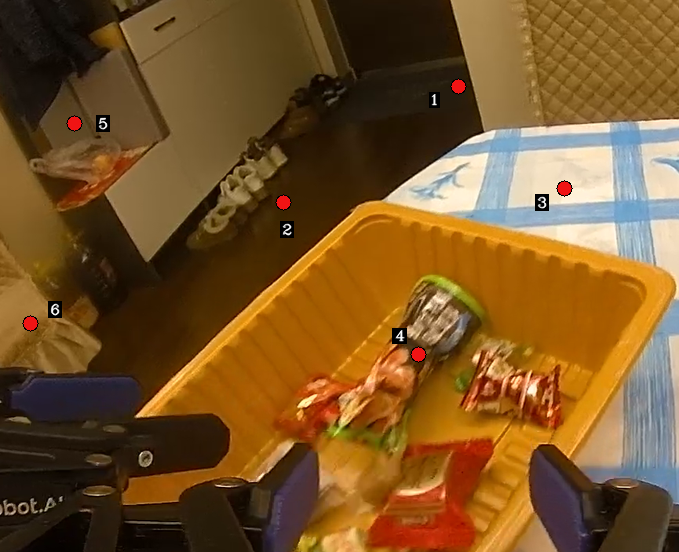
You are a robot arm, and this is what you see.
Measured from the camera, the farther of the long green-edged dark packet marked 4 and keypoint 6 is keypoint 6.
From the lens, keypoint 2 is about 2266 millimeters away.
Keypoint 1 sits 2590 millimeters from the camera.
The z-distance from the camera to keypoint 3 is 439 millimeters.
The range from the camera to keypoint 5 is 2095 millimeters.
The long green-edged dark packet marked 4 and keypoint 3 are 218 millimeters apart.
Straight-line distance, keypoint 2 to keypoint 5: 909 millimeters.
